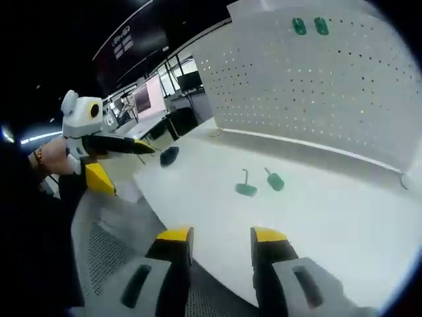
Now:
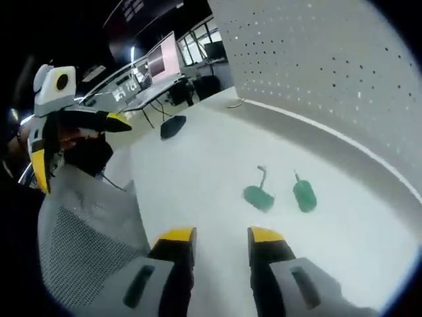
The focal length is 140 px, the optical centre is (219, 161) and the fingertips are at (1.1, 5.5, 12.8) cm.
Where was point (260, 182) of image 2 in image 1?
[245, 179]
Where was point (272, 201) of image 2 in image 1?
[256, 190]
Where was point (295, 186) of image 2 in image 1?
[268, 178]
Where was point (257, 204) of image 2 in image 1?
[245, 193]
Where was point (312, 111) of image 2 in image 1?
[281, 130]
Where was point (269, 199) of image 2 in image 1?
[254, 190]
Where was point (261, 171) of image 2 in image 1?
[244, 171]
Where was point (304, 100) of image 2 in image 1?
[275, 123]
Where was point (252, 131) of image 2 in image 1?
[233, 151]
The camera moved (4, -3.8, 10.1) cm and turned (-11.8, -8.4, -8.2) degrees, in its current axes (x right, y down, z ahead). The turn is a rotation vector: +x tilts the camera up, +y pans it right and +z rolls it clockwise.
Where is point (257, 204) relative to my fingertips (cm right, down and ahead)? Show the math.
In image 1: (245, 193)
Lens distortion: small
Without the rotation = (245, 193) rotated by (11.8, 8.4, 8.2) degrees = (263, 169)
Shift in y = 169 - 204 = -35 px
Pixels from centre = 169 - 161 = 8 px
Depth = (focal length * move down - pixels from centre * move ahead) / shift = (140 * (-3.8) - 8 * 10.1) / (-35) = (-532 - 80.8) / (-35) = -612.8 / (-35) = 17.5 cm
Right of the camera ≈ 5.0 cm
Down from the camera ≈ 5.6 cm
From the fingertips = (right, down, depth) - fingertips = (5.0, 5.6, 17.5) - (1.1, 5.5, 12.8) = (3.9, 0.1, 4.7) cm
Would the fingertips close on that exact spot? no
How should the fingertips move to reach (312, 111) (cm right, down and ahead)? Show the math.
In image 1: (281, 130)
Lens distortion: too large to triangulate
Estimated depth ≈ 23.0 cm
Right of the camera ≈ 19.2 cm
Down from the camera ≈ -10.5 cm
From the fingertips = (right, down, depth) - fingertips = (19.2, -10.5, 23.0) - (1.1, 5.5, 12.8) = (18.1, -16.0, 10.2) cm
Would the fingertips close on that exact spot? no
